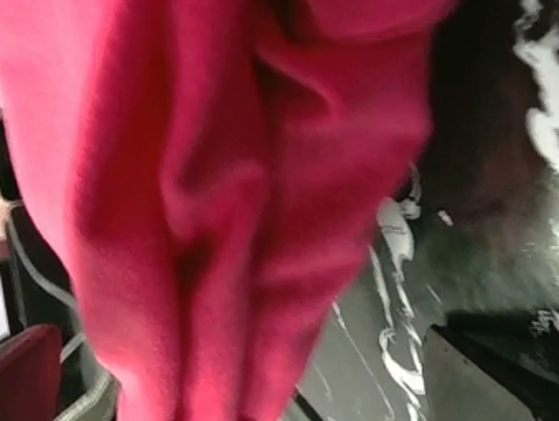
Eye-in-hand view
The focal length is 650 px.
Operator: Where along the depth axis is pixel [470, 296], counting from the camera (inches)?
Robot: 5.0
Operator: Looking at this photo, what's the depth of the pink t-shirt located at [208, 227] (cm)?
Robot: 9.8
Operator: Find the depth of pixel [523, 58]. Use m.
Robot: 0.079
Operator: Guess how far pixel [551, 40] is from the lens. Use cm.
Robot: 7.4
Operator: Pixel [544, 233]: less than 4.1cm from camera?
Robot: no
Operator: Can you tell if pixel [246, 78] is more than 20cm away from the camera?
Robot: no
